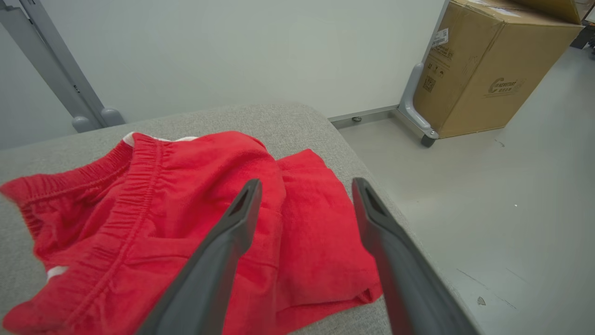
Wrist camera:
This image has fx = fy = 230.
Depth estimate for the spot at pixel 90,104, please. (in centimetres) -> 51.5
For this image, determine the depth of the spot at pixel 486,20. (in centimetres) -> 61.1
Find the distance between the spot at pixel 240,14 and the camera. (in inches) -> 19.3
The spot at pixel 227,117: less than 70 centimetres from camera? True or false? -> True
